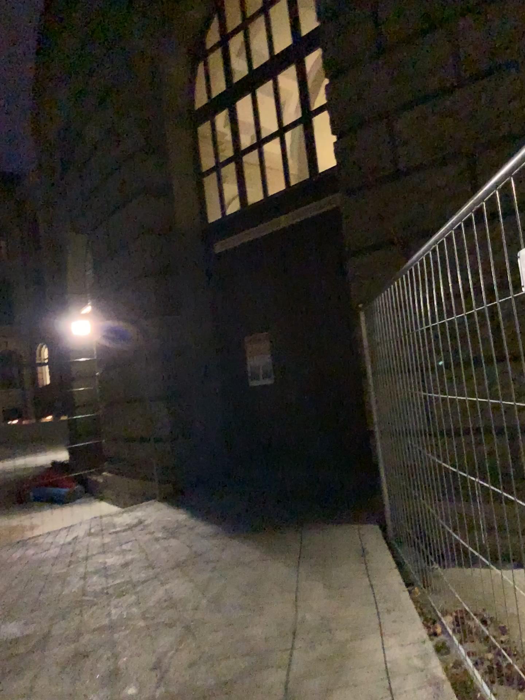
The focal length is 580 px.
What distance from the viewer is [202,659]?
279 centimetres

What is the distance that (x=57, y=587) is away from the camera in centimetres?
408

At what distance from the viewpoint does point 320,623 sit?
302cm

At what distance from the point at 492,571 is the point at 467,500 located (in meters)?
0.25

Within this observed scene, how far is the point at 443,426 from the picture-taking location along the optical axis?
7.64 ft

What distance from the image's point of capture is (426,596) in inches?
114

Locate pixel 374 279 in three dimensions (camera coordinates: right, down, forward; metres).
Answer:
(0.91, -0.51, 4.71)

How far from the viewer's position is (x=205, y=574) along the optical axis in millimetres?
3924

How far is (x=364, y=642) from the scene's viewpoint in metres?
2.77

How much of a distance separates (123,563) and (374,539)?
189 cm

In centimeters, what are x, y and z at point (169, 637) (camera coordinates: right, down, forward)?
(-48, 155, 307)

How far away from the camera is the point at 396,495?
3.72 meters

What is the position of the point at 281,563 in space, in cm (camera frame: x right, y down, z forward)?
(14, 149, 395)

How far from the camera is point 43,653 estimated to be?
10.1 ft
